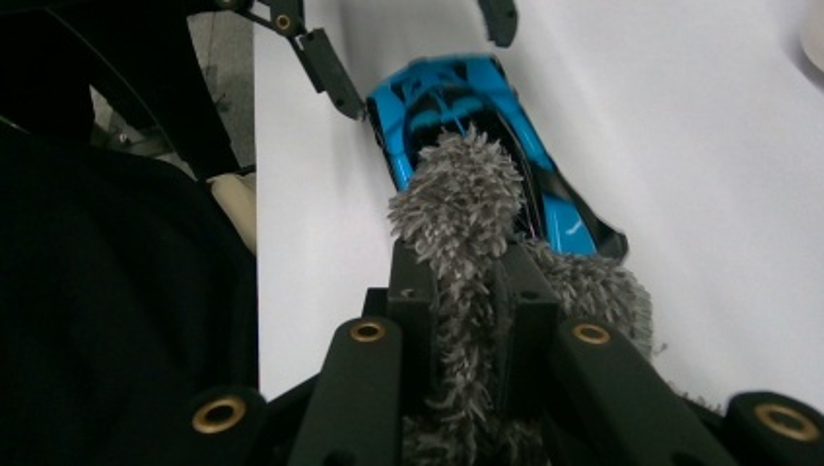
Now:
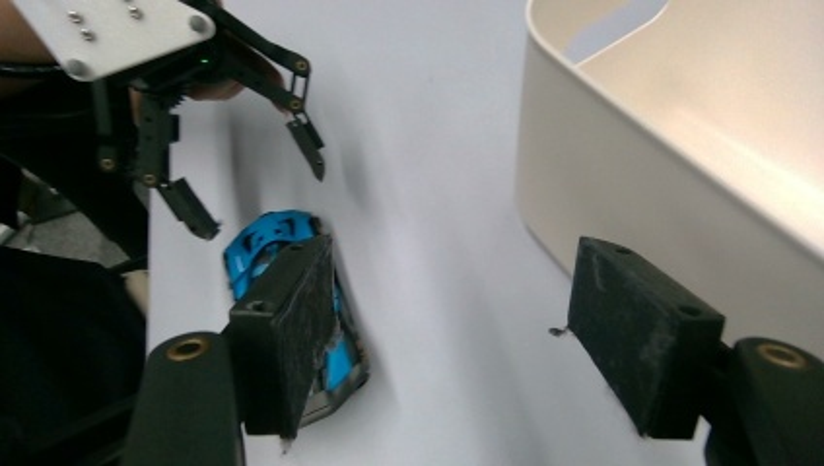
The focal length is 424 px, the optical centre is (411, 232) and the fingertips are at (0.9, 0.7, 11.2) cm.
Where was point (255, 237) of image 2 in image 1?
[408, 85]
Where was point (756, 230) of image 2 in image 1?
out of view
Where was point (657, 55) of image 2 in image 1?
out of view
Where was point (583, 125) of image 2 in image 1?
out of view
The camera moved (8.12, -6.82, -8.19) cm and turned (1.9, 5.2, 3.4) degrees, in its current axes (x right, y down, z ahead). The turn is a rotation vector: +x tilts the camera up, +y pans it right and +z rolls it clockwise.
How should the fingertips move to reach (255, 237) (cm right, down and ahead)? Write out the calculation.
Same point in image 1: (408, 85)
Lens distortion: small
Corrected for the turn = (408, 85) rotated by (-1.9, -5.2, -3.4) degrees = (361, 101)
Disparity in y = 101 - 237 = -136 px
Pixels from centre = 101 - 232 = -131 px
Depth = (focal length * move down - pixels from centre * move ahead) / disparity = (424 * (-6.82) - (-131) * (-8.19)) / (-136) = (-2891.68 - 1072.89) / (-136) = -3964.57 / (-136) = 29.2 cm
Right of the camera = (x - centre x) * depth / focal length = (255 - 411) * 29.2 / 424 = -10.7 cm
Down from the camera = (y - centre y) * depth / focal length = (237 - 232) * 29.2 / 424 = 0.3 cm
From the fingertips = (right, down, depth) - fingertips = (-10.7, 0.3, 29.2) - (0.9, 0.7, 11.2) = (-11.6, -0.4, 18.0) cm
Would closing now pinch that exact spot? no
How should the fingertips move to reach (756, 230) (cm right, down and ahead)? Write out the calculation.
Same point in image 1: out of view, so can't triangulate
Estimated depth: about 12.5 cm
Right of the camera = (x - centre x) * depth / focal length = (756 - 411) * 12.5 / 424 = 10.2 cm
Down from the camera = (y - centre y) * depth / focal length = (230 - 232) * 12.5 / 424 = -0.1 cm
From the fingertips = (right, down, depth) - fingertips = (10.2, -0.1, 12.5) - (0.9, 0.7, 11.2) = (9.3, -0.8, 1.3) cm
Would closing now pinch that exact spot? no
